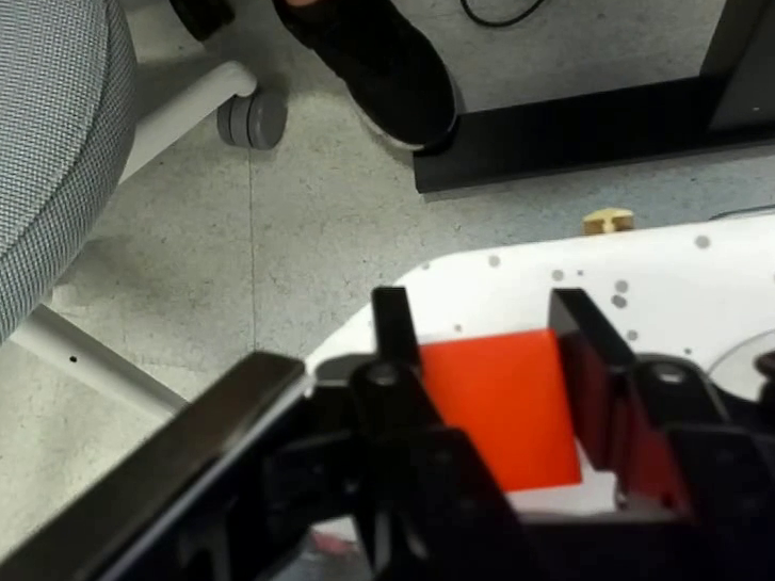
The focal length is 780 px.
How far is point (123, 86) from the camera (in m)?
0.387
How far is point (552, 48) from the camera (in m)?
0.780
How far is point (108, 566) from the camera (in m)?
0.085
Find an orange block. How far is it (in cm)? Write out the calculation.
Pixel: (493, 376)
Edge pixels: (487, 337), (513, 489)
Size in pixels = √((513 − 487)² + (489 − 337)²) = 154 px
Physical size ≈ 3.0 cm
Distance = focal length × physical size ÷ size in pixels = 780 × 3.0 ÷ 154 = 15.2 cm
